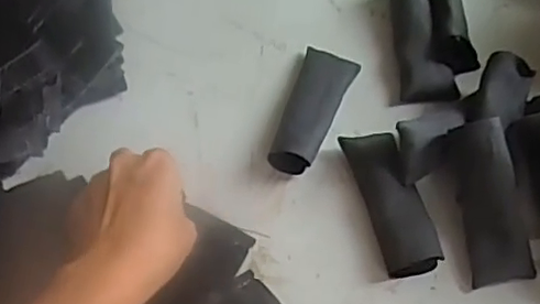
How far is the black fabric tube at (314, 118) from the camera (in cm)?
47.4
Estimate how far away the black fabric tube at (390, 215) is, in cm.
44.2
